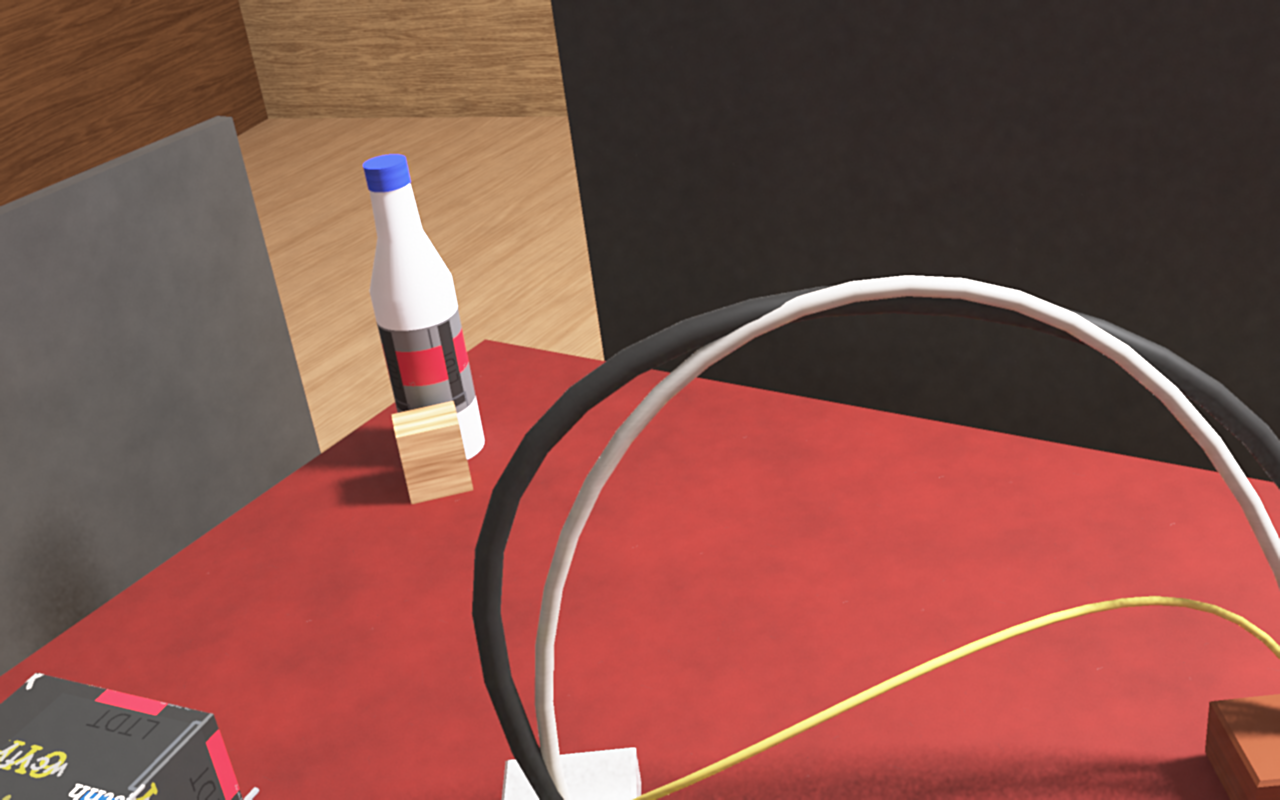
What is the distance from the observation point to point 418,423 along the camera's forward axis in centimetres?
100.1

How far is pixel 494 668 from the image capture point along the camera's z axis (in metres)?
0.635

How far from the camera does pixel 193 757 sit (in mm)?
527

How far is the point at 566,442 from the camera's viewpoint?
1.066 meters

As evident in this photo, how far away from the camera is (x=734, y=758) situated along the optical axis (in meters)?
0.619

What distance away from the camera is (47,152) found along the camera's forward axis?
3.931 metres

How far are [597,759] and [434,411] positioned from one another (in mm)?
368

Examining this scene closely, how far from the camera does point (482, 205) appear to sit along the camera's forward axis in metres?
3.798

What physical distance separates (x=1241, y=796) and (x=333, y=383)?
2.467 meters

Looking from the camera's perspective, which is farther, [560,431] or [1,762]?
[560,431]

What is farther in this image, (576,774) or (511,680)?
(576,774)

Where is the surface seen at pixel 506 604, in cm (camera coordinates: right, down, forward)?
(-8.5, 13.0, 89.1)

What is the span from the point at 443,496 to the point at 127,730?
0.491 meters

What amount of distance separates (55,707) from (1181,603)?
50.0 cm

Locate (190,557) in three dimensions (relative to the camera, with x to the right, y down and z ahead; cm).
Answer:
(-31.7, 11.1, 98.6)

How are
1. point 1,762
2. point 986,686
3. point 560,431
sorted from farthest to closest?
point 986,686 > point 560,431 > point 1,762

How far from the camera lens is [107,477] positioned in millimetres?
1261
